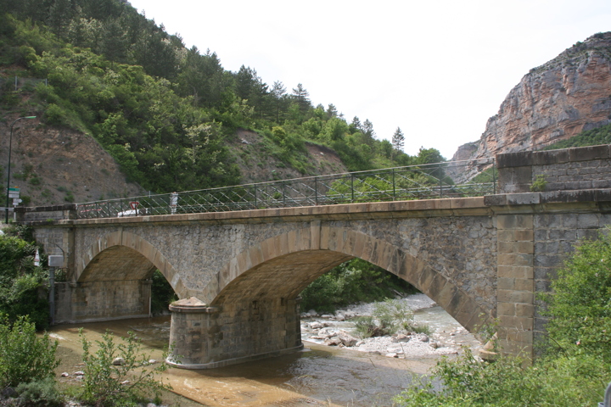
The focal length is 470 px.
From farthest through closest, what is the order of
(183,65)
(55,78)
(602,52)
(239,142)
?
(183,65), (239,142), (55,78), (602,52)

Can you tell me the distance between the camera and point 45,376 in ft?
34.7

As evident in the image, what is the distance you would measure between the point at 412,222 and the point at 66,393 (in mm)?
8547

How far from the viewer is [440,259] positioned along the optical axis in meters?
9.43

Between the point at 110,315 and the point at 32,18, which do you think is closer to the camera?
the point at 110,315

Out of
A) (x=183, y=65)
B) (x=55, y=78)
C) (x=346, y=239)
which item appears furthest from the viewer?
(x=183, y=65)

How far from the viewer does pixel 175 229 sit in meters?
15.9

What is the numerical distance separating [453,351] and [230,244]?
8935mm

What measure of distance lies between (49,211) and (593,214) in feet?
76.4

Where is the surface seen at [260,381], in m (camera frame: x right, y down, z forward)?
(-1.29, 5.16, 13.78)

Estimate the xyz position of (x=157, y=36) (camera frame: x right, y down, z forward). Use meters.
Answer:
(-17.37, -19.56, 55.66)

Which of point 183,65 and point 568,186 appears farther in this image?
point 183,65

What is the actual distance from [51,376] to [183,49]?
68.5 meters

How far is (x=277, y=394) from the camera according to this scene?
12602 millimetres

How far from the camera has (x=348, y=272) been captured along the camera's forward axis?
27938 mm

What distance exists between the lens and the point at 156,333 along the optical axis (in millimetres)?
20234

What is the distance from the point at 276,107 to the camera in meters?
67.2

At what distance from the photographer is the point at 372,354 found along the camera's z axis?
17.0 m

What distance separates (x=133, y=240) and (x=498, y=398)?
1474 centimetres

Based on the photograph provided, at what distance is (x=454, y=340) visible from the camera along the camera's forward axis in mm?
18594

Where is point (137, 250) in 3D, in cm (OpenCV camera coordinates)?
(-625, 175, 1761)

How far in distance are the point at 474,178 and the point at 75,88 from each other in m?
38.1
